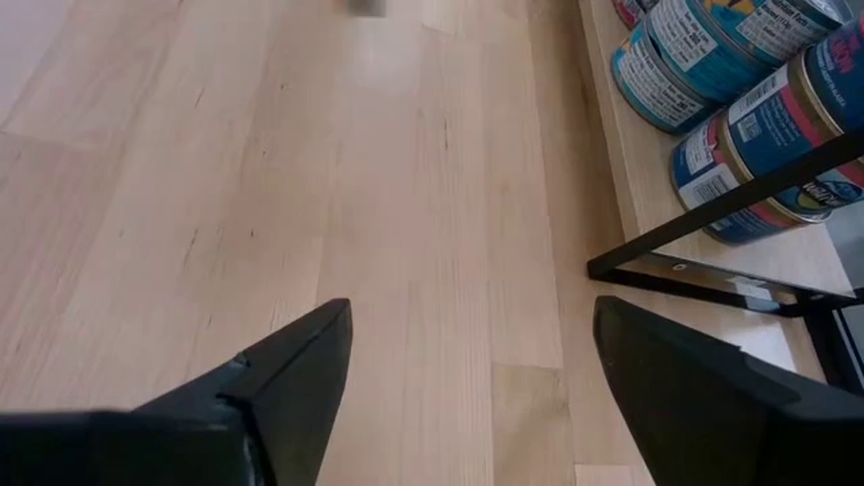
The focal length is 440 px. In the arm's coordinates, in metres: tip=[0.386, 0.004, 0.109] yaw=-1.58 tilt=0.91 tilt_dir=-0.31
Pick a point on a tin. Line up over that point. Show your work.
Tin: pixel (667, 103)
Going straight down, the gripper lands at: (367, 391)
Offset right in the picture: about 0.164 m
Offset up in the picture: about 0.176 m
Picture right, in the arm's axes = (cos(yaw), sin(yaw)) = (cos(-1.58), sin(-1.58)) = (-0.009, -1.000)
Picture up, in the arm's axes = (-sin(yaw), cos(yaw)) = (1.000, -0.009)
Move = offset right * picture right + offset up * picture up = 0.164 * (-0.009, -1.000) + 0.176 * (1.000, -0.009) = (0.175, -0.166) m
Target = tip + move = (0.386, 0.004) + (0.175, -0.166) = (0.561, -0.162) m
Length of the move = sqrt(0.175^2 + (-0.166)^2) = 0.241 m
Lined up to begin with (within 0.02 m)? 0.241 >= 0.02, so no
